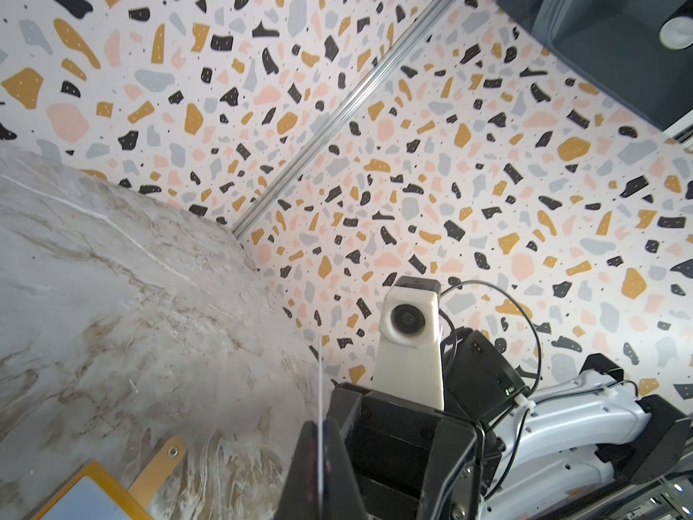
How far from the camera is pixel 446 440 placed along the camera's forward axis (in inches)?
6.46

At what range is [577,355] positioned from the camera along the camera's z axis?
705mm

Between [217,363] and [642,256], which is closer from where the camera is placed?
[217,363]

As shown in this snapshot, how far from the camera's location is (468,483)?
17.1 cm

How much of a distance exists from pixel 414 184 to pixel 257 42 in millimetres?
488

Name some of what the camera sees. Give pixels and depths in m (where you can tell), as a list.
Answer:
- blue card (320, 382)
- card holder (88, 493): 0.207 m

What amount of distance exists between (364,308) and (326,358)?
174mm

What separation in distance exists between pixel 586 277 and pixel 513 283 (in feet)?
0.468

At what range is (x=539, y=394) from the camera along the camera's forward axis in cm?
36.1

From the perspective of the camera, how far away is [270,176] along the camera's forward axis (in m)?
0.868

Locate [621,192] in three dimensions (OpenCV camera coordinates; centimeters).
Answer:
(61.4, -13.9, 73.2)

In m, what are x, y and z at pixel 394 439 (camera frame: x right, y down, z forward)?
(0.031, 0.110, 0.190)

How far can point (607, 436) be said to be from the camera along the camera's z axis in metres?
0.338

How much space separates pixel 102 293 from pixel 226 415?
22.2 cm

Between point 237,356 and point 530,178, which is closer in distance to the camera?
point 237,356

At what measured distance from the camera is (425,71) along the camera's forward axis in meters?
0.855

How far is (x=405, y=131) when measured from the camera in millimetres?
853

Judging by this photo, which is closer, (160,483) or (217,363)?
(160,483)
